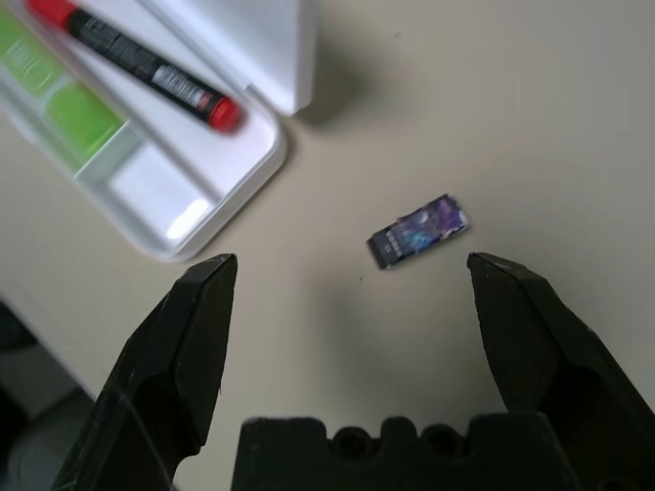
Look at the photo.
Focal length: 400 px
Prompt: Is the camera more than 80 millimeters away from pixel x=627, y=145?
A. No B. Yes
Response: B

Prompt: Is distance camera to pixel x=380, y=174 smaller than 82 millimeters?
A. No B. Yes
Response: A

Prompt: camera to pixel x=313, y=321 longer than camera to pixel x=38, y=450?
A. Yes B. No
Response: B

